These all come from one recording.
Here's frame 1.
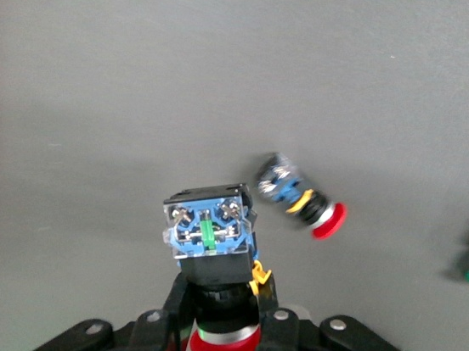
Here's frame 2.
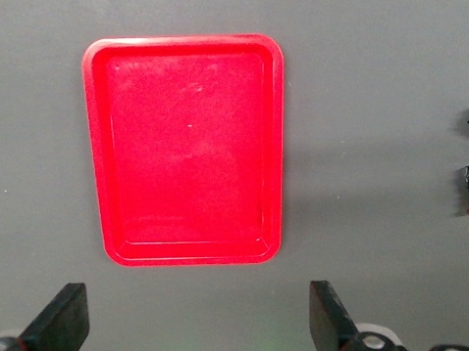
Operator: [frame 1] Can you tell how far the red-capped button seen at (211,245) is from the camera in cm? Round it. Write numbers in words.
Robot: Thirteen centimetres.
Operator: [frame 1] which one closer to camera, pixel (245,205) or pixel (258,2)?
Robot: Pixel (245,205).
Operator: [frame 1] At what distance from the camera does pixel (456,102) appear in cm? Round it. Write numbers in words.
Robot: Twenty-seven centimetres.
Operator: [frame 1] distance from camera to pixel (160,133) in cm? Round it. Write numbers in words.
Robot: Twenty-nine centimetres.
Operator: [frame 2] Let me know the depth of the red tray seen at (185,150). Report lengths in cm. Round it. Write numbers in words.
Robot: Fifty-five centimetres.
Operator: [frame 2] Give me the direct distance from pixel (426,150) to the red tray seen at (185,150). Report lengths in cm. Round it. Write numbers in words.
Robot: Thirty-six centimetres.
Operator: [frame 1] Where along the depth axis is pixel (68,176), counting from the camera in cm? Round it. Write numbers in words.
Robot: Thirty-one centimetres.
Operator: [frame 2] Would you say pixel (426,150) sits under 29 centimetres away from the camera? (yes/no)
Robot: No.
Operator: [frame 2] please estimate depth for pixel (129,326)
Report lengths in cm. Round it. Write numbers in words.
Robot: Sixty-four centimetres.
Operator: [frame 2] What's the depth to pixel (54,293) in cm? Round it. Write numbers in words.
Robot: Sixty-two centimetres.
